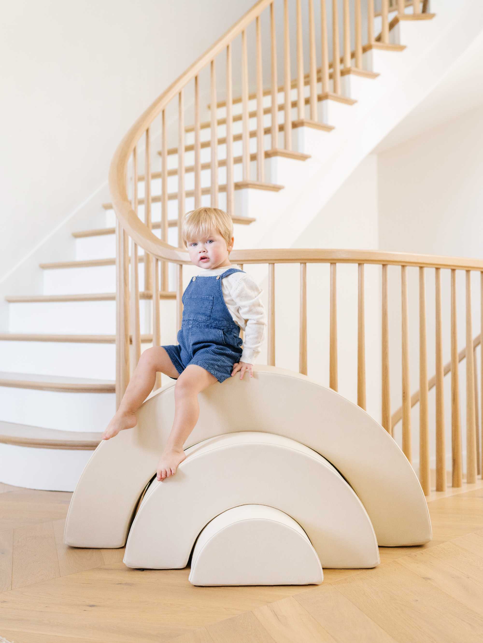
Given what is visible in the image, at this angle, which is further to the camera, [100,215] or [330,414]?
[100,215]

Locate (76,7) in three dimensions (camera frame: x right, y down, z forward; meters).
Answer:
(-1.09, -2.08, 3.31)

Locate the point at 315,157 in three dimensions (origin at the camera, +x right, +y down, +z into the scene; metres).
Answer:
(0.44, -0.99, 3.02)

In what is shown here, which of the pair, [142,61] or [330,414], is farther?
[142,61]

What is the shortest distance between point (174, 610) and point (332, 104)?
2.79 m

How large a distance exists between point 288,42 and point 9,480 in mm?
2642

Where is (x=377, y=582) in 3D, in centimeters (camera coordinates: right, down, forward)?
(35, 68, 131)

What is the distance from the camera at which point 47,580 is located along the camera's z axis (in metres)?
1.33

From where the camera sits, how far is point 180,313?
192 centimetres

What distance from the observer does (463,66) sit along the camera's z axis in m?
3.07

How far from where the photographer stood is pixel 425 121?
3744 millimetres

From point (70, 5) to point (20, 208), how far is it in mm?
1393

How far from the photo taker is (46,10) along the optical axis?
3162 millimetres

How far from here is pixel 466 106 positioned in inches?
143

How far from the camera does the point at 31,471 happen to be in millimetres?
2051

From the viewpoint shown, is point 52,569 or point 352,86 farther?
point 352,86

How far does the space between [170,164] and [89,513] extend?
9.02 feet

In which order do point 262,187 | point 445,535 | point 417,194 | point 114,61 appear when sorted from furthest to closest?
point 417,194 > point 114,61 > point 262,187 > point 445,535

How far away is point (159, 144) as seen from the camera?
3867 millimetres

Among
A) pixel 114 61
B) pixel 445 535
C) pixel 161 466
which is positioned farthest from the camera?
pixel 114 61

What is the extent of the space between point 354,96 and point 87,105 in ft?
5.85

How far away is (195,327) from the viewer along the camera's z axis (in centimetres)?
151

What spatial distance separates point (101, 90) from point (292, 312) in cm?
221
